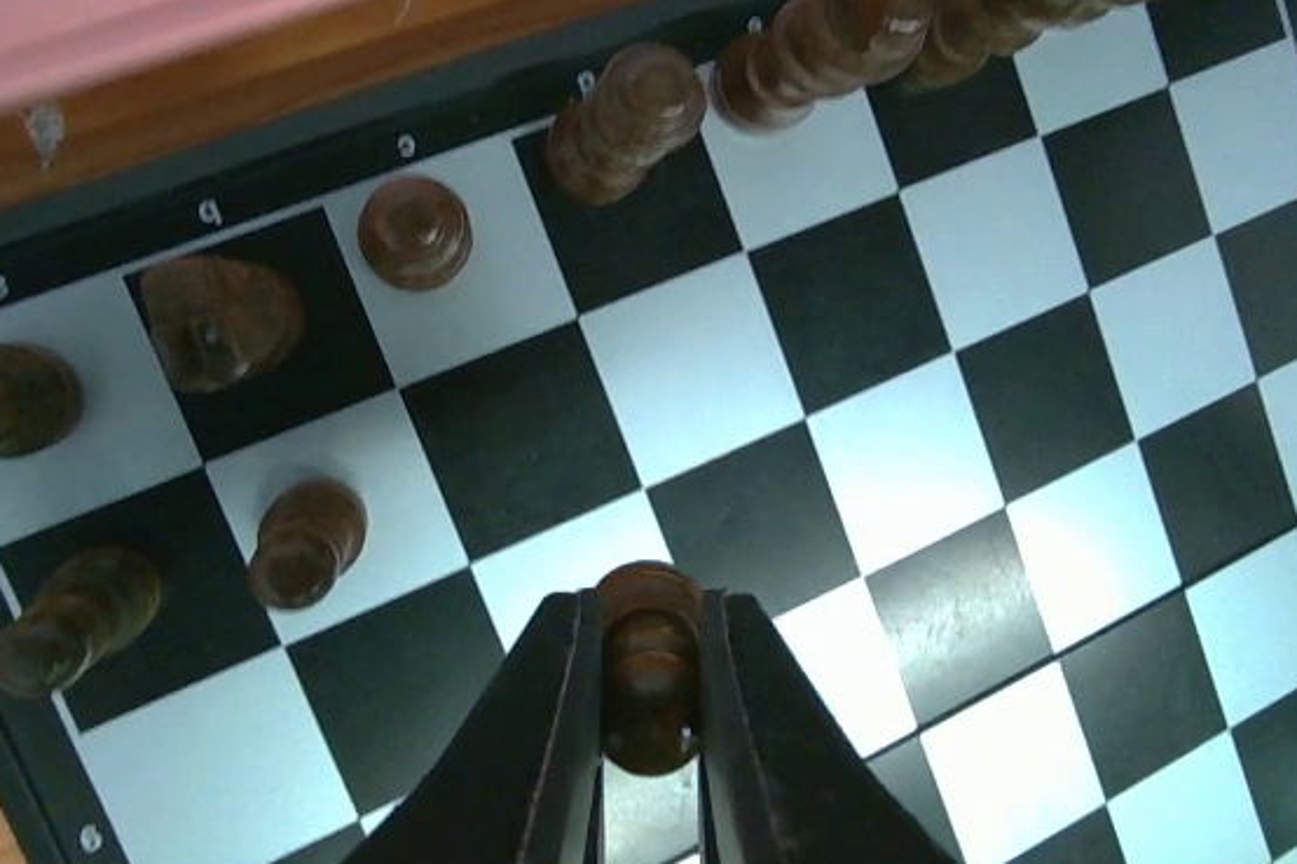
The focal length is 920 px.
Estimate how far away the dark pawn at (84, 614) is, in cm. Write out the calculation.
Actual span ≈ 2.6 cm
Opposite edges: (8, 691), (142, 557)
Apparent span = sqrt((142 - 8)^2 + (691 - 557)^2) = 190 px
Depth = focal length * actual span / apparent span = 920 * 2.6 / 190 = 12.6 cm
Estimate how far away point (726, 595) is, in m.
0.089
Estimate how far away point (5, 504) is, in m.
0.135
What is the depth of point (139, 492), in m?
0.139
